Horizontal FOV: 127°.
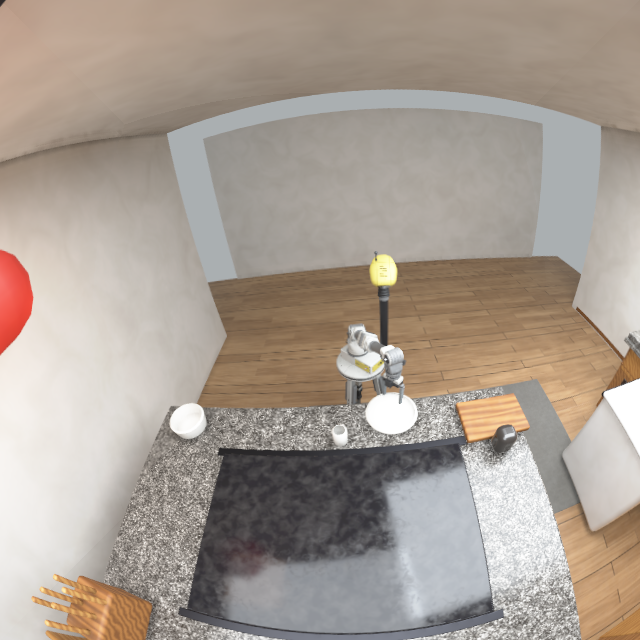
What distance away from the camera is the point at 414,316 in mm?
3641

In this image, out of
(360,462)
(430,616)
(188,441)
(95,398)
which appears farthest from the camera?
(95,398)

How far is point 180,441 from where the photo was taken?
1.371 m

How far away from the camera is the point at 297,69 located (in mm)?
1294

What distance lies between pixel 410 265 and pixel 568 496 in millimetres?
4276

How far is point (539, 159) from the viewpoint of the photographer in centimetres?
363.1

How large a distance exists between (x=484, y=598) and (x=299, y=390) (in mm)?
2453

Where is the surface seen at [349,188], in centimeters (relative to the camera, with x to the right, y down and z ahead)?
(48.1, -214.2, 436.8)

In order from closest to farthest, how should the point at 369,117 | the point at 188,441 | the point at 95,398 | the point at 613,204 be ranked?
the point at 188,441 → the point at 95,398 → the point at 613,204 → the point at 369,117

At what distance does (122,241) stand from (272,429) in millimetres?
1843

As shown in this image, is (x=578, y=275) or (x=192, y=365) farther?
(x=578, y=275)

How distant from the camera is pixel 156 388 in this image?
220.9 centimetres

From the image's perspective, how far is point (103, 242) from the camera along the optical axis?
1.660 m

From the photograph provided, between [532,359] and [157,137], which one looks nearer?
[157,137]

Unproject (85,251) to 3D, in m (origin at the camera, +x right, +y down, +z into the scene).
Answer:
(-1.603, -0.468, 1.484)

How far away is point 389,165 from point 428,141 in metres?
0.790

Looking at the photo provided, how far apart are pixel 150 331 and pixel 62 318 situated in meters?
0.946

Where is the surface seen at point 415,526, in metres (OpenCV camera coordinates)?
(0.370, 0.799, 0.879)

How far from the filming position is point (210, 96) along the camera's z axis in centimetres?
149.7

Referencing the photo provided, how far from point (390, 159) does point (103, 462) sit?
512.2 cm

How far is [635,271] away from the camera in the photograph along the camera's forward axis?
6.177 ft

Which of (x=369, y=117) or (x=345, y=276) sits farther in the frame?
(x=345, y=276)

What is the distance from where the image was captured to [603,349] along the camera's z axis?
8.005ft
